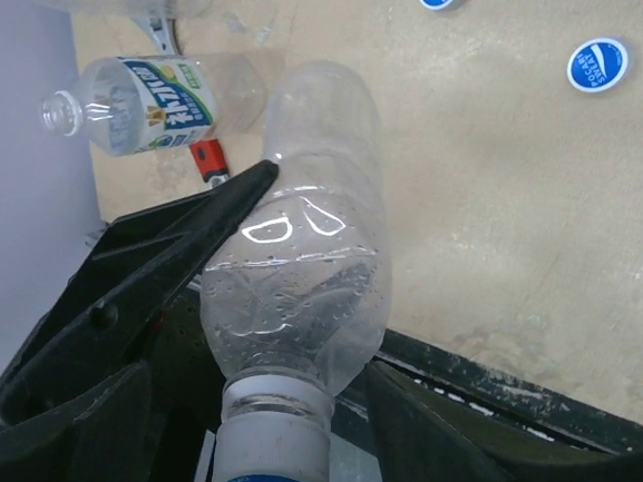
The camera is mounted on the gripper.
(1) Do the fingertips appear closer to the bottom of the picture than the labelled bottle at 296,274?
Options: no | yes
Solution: yes
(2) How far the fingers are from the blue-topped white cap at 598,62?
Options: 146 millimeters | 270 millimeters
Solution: 270 millimeters
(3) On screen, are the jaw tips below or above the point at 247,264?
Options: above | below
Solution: below
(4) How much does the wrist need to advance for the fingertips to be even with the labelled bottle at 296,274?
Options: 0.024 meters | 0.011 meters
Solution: 0.024 meters
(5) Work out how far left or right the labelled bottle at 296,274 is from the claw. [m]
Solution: right 0.013 meters
